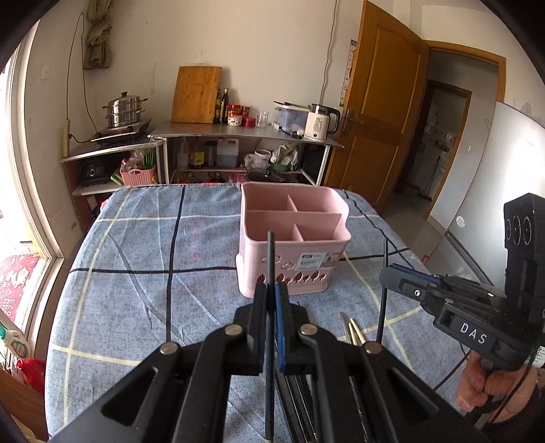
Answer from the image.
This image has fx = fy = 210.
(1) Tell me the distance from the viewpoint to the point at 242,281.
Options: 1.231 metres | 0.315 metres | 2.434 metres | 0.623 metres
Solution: 0.315 metres
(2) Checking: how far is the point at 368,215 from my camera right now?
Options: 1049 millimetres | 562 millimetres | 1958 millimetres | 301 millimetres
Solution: 562 millimetres
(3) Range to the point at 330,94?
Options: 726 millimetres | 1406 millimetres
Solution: 1406 millimetres
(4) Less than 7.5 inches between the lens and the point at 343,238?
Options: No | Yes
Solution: No
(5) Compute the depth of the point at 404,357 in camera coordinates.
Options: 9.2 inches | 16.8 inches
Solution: 9.2 inches
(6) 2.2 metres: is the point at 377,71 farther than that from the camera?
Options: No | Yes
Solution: No
